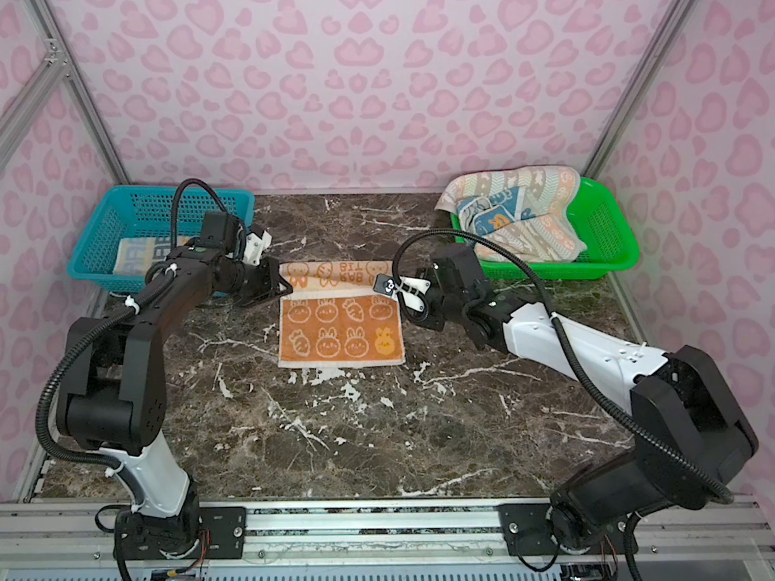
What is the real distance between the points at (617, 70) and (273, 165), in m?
0.80
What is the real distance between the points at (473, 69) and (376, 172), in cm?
34.3
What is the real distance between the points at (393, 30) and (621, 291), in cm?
77.5
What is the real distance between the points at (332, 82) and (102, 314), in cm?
70.8
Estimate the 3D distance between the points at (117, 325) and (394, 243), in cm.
73.1
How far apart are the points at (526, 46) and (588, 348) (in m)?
0.69
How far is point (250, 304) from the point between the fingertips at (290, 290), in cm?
9.7
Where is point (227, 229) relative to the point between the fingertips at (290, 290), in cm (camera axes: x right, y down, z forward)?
-9.2, -11.7, -13.5
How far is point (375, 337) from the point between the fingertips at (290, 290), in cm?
20.1
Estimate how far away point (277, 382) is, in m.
0.91
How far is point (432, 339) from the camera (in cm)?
96.5
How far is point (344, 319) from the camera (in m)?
0.99
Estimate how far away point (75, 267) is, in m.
0.96
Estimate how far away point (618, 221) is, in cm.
106.9
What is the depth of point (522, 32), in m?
0.95
